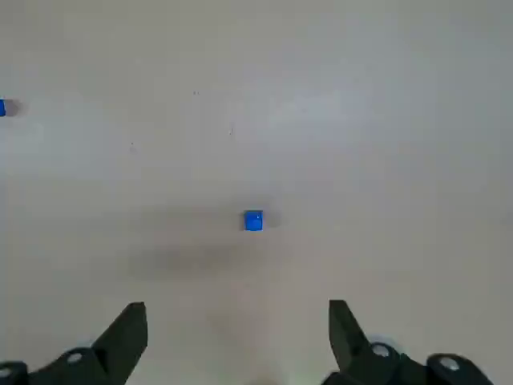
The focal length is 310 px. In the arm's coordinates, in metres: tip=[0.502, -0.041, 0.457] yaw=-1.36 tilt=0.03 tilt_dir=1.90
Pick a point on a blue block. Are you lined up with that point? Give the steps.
Blue block: at (253, 216)
Spot straight below the gripper: (259, 194)
Gap right in the image ≈ -0.012 m
Gap up in the image ≈ -0.039 m
Image right, in the arm's axes = (cos(yaw), sin(yaw)) = (cos(-1.36), sin(-1.36)) = (0.209, -0.978)
Image up, in the arm's axes = (-sin(yaw), cos(yaw)) = (0.978, 0.209)
Move = gap right × image right + gap up × image up = -0.012 × (0.209, -0.978) + (-0.039) × (0.978, 0.209) = (-0.041, 0.004) m
Goal = tip + move = (0.502, -0.041) + (-0.041, 0.004) = (0.461, -0.037) m
Length of the move = √((-0.041)² + 0.004²) = 0.041 m
Lined up (within 0.02 m)? 0.041 ≥ 0.02, so no
